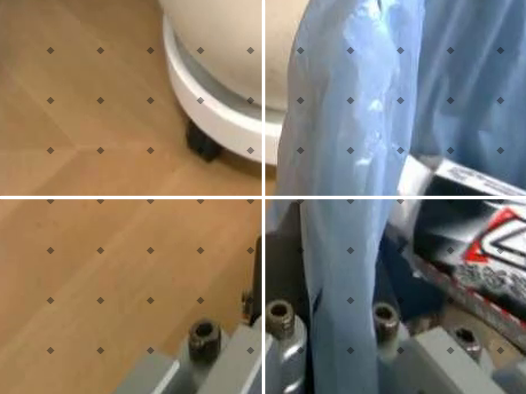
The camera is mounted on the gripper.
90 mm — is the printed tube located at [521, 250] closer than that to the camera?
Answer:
no
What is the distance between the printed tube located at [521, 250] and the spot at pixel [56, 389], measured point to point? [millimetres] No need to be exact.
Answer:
496 mm
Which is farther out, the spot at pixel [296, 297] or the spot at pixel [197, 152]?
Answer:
the spot at pixel [197, 152]
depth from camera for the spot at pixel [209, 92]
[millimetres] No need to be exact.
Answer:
522 mm
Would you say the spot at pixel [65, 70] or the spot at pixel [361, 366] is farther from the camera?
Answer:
the spot at pixel [65, 70]
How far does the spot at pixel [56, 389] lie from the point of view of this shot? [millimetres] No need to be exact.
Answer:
452 mm
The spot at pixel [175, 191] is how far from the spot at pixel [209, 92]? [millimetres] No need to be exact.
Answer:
132 mm
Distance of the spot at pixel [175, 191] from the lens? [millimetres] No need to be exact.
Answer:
582 mm
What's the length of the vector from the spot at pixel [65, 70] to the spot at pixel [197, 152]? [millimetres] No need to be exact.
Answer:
291 mm
